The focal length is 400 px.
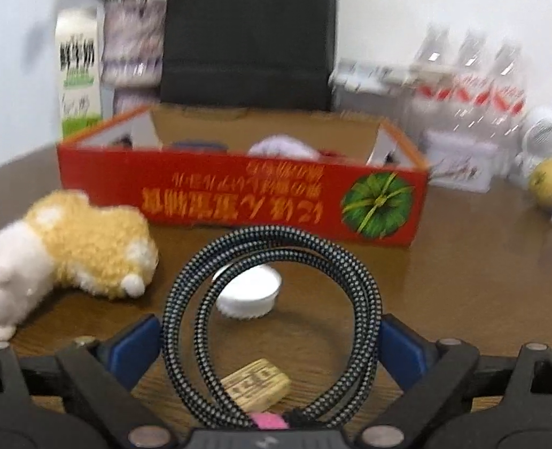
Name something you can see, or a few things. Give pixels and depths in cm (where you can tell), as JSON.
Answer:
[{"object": "coiled braided cable", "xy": [272, 311]}, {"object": "box", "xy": [241, 188], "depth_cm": 31.7}]

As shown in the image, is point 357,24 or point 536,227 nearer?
point 536,227

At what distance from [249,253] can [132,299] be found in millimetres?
125

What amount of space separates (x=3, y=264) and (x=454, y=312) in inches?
11.18

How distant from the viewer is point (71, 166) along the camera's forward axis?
12.65 inches

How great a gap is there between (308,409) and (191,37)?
551mm

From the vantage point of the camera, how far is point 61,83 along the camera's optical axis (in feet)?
1.78

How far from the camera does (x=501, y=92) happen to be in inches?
19.82

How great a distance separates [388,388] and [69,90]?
24.18 inches

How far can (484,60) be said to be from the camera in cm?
52.4

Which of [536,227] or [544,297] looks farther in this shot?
[536,227]

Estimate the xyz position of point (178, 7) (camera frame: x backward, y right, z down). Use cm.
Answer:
(-51.8, -14.4, -32.5)

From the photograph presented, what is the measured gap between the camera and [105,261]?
216 mm

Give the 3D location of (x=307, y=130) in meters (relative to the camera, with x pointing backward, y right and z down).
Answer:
(-0.513, 0.042, -0.123)

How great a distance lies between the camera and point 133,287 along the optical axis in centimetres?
21.7

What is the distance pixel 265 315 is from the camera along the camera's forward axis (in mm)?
239

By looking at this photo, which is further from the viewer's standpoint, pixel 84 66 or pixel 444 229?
pixel 84 66

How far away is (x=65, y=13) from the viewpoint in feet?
1.72
